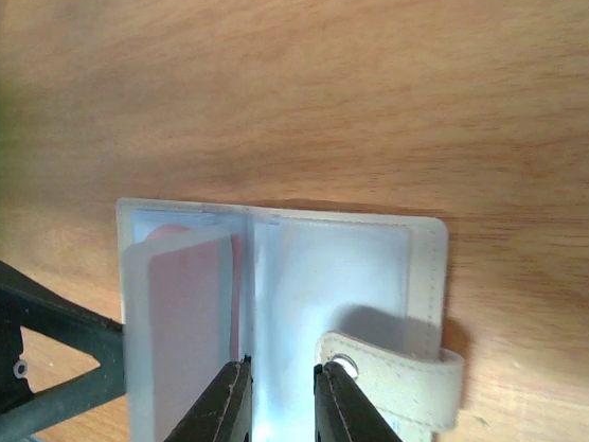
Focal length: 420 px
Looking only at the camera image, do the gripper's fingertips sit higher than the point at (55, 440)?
Yes.

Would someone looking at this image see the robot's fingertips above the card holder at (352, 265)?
No.

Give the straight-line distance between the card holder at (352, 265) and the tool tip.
5.5 cm, roughly.

